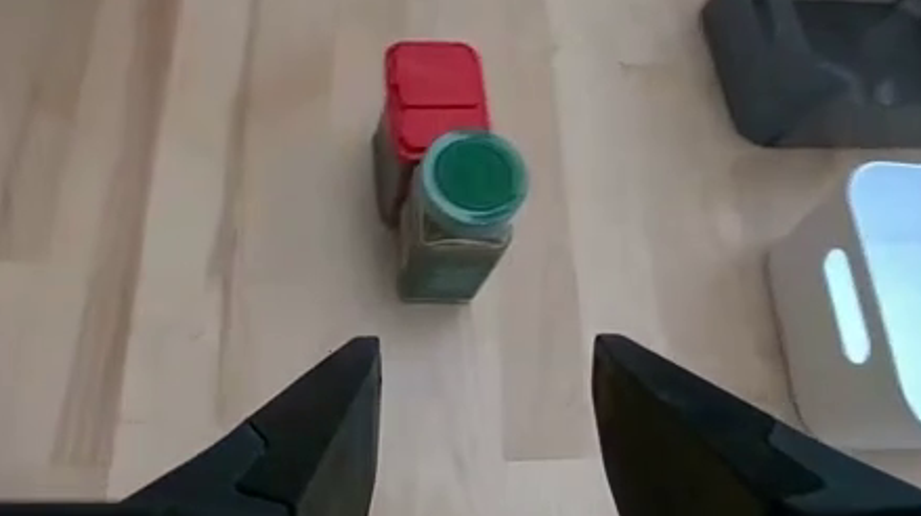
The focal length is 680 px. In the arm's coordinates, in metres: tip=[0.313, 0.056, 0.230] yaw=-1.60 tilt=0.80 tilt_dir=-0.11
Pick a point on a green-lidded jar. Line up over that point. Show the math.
Green-lidded jar: pixel (468, 202)
Going straight down, the gripper lands at: (397, 492)
Gap right in the picture ~ 0.020 m
Gap up in the picture ~ 0.101 m
Picture right, in the arm's axes = (cos(yaw), sin(yaw)) = (cos(-1.60), sin(-1.60)) = (-0.029, -1.000)
Picture up, in the arm's axes = (-sin(yaw), cos(yaw)) = (1.000, -0.029)
Move = gap right * picture right + gap up * picture up = 0.020 * (-0.029, -1.000) + 0.101 * (1.000, -0.029) = (0.100, -0.023) m
Goal = tip + move = (0.313, 0.056) + (0.100, -0.023) = (0.413, 0.033) m
Length of the move = sqrt(0.100**2 + (-0.023)**2) = 0.103 m
Lined up before moving (within 0.02 m)? 0.103 >= 0.02, so no
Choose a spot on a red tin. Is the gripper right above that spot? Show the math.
Red tin: pixel (433, 87)
Going straight down, the gripper lands at: (397, 492)
Gap right in the picture ~ 0.008 m
Gap up in the picture ~ 0.173 m
Picture right, in the arm's axes = (cos(yaw), sin(yaw)) = (cos(-1.60), sin(-1.60)) = (-0.029, -1.000)
Picture up, in the arm's axes = (-sin(yaw), cos(yaw)) = (1.000, -0.029)
Move = gap right * picture right + gap up * picture up = 0.008 * (-0.029, -1.000) + 0.173 * (1.000, -0.029) = (0.173, -0.013) m
Goal = tip + move = (0.313, 0.056) + (0.173, -0.013) = (0.486, 0.043) m
Length of the move = sqrt(0.173**2 + (-0.013)**2) = 0.173 m
Lined up (within 0.02 m)? 0.173 >= 0.02, so no
